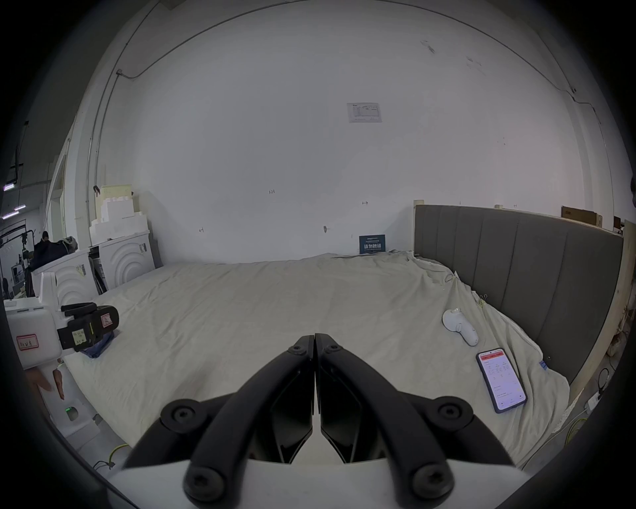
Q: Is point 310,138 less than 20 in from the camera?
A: nope
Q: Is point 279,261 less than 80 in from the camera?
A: yep
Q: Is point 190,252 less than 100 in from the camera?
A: yep
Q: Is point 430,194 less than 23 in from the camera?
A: nope
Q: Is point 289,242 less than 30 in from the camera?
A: nope
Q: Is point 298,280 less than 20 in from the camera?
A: nope
